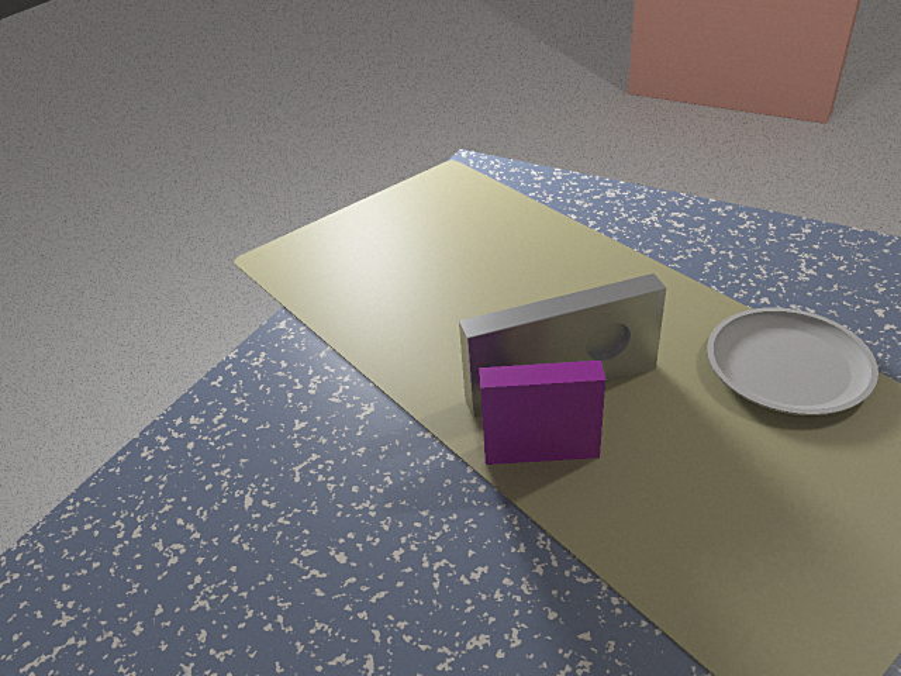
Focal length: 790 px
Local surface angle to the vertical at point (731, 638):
90 degrees
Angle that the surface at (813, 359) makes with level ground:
0 degrees
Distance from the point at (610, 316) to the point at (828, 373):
19.1 centimetres
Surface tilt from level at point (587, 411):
90 degrees
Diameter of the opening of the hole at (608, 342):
3.8 centimetres
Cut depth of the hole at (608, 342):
0.8 centimetres
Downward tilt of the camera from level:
40 degrees
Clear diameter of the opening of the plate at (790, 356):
12.1 centimetres
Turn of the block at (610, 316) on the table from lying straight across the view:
17 degrees
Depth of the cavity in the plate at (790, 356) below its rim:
0.9 centimetres
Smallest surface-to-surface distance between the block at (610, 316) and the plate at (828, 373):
4.2 centimetres
